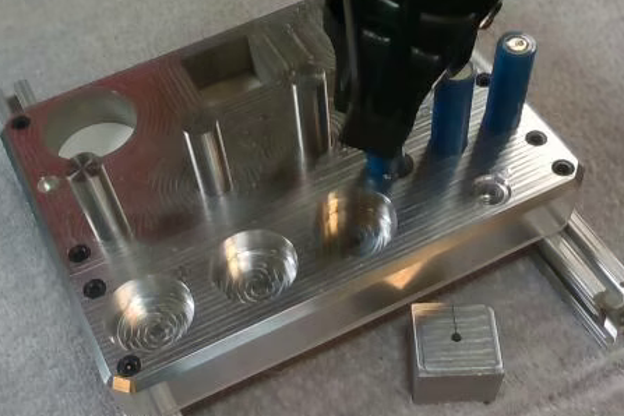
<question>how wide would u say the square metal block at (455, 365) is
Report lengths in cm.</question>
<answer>3.9</answer>
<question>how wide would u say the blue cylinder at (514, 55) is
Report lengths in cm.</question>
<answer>1.8</answer>
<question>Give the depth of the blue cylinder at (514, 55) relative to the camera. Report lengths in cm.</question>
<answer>38.6</answer>
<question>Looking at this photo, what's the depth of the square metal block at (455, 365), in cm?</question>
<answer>39.0</answer>
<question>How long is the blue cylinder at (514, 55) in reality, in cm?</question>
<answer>5.1</answer>
